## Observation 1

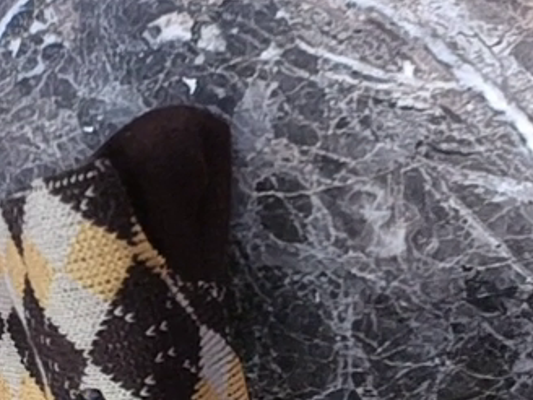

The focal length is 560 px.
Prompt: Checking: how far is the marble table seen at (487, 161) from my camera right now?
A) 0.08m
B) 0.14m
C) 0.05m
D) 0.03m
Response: B

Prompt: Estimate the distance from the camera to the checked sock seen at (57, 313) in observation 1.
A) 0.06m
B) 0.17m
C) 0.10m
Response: C

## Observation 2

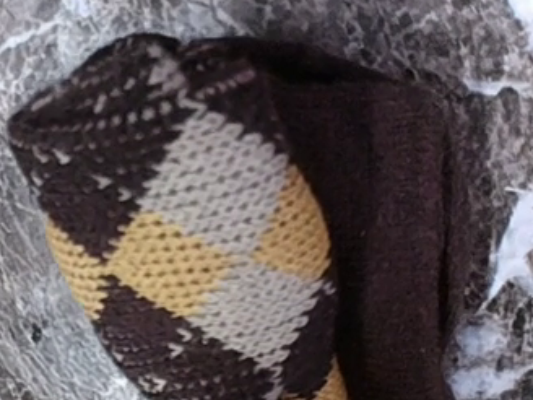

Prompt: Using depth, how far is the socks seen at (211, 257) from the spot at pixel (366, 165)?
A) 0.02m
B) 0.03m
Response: B

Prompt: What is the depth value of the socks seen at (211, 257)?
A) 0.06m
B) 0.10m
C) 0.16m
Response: A

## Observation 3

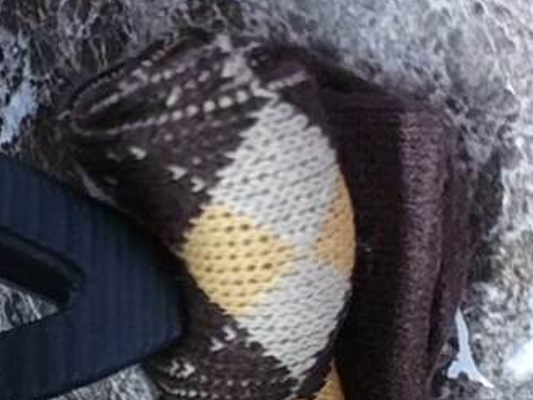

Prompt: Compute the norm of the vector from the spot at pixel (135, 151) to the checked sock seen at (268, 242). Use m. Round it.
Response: 0.02m

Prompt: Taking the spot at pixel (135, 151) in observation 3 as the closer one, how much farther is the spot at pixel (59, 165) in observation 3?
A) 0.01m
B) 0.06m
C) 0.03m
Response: B

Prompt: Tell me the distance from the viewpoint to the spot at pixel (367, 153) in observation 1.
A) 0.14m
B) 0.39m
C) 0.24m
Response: A

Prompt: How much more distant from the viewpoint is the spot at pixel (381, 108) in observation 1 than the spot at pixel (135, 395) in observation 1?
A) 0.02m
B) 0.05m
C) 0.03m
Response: B

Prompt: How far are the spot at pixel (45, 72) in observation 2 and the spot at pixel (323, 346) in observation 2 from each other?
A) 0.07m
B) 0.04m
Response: A

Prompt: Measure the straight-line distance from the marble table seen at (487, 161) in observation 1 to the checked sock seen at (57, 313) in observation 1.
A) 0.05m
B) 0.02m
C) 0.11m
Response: C

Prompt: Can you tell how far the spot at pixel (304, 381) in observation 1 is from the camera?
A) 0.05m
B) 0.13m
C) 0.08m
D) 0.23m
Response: B

